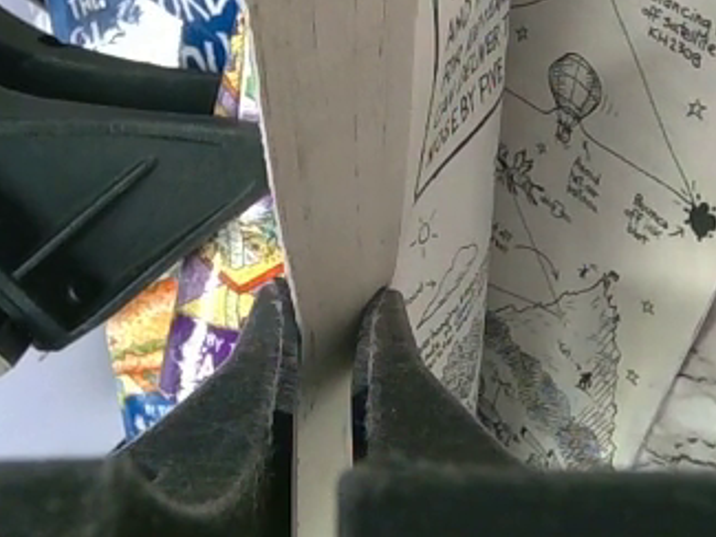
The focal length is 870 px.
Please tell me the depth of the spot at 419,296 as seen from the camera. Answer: 15.9 cm
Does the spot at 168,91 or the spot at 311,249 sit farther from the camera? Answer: The spot at 168,91
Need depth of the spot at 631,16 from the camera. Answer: 15.6 cm
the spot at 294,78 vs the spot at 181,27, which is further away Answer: The spot at 181,27
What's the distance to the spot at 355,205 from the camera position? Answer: 13.1 cm
